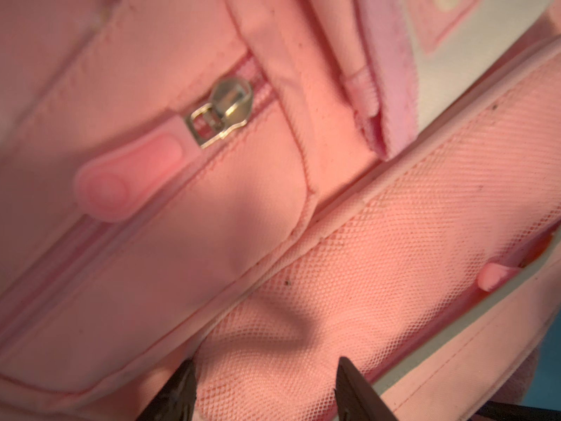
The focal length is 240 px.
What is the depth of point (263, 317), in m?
0.100
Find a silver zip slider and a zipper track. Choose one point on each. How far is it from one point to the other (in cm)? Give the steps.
Silver zip slider: at (224, 113), depth: about 6.2 cm
Zipper track: at (93, 239), depth: about 6.6 cm
Offset across the image: about 4.9 cm
Depth offset = 6.6 - 6.2 = 0.4 cm
Straight-line distance = sqrt(offset across the image^2 + depth offset^2) = sqrt(4.9^2 + 0.4^2) = 4.9 cm
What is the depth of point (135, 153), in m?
0.058
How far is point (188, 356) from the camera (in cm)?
9.7
